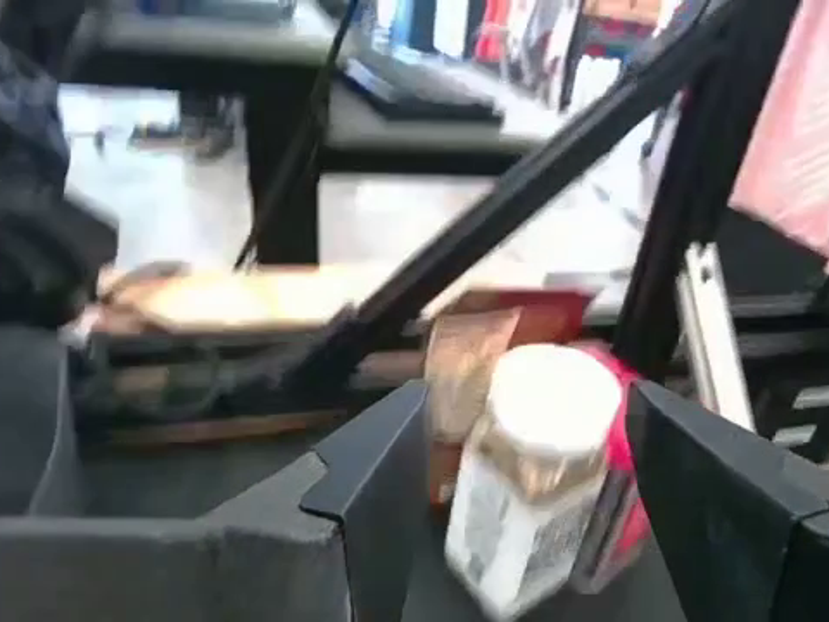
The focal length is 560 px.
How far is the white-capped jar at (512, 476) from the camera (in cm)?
20.9
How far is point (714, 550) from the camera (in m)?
0.07
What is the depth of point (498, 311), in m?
0.23
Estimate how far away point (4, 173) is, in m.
0.23
